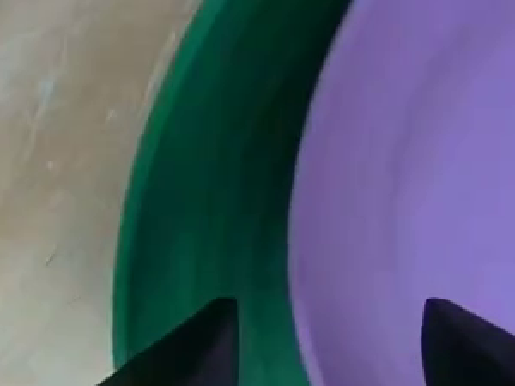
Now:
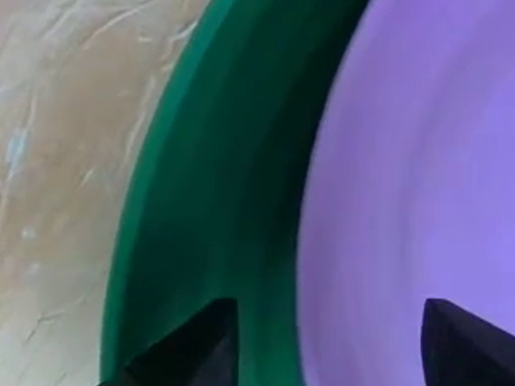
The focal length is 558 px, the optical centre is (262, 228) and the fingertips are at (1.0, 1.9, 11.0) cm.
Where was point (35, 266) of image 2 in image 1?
[57, 196]
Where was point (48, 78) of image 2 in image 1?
[79, 24]
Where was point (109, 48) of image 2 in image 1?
[134, 0]
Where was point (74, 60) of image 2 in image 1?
[103, 10]
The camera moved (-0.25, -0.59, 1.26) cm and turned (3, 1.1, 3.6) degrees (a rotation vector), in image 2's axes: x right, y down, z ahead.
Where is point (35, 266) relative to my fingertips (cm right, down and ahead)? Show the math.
In image 1: (57, 196)
Lens distortion: small
With the camera's turn undone = (57, 196) rotated by (-3, -1.1, -3.6) degrees = (44, 238)
Parallax in y = 238 - 266 = -28 px
Pixels from centre = 238 - 228 = 10 px
Depth = (focal length × move down - pixels from centre × move ahead) / parallax = (558 × (-0.59) - 10 × 1.26) / (-28) = (-329.22 - 12.6) / (-28) = -341.82 / (-28) = 12.2 cm
Right of the camera = (x - centre x) × depth / focal length = (35 - 262) × 12.2 / 558 = -5.0 cm
Down from the camera = (y - centre y) × depth / focal length = (266 - 228) × 12.2 / 558 = 0.8 cm
Offset = (right, down, depth) - fingertips = (-5.0, 0.8, 12.2) - (1.0, 1.9, 11.0) = (-6.0, -1.1, 1.2) cm
Between the fingers? no
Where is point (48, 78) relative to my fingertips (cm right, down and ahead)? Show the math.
In image 1: (79, 24)
Lens distortion: small, but the point shifts too little to triangulate reliably
Estimated depth ≈ 11.4 cm
Right of the camera = (x - centre x) × depth / focal length = (48 - 262) × 11.4 / 558 = -4.4 cm
Down from the camera = (y - centre y) × depth / focal length = (78 - 228) × 11.4 / 558 = -3.1 cm
Offset = (right, down, depth) - fingertips = (-4.4, -3.1, 11.4) - (1.0, 1.9, 11.0) = (-5.4, -5.0, 0.4) cm
Between the fingers? no
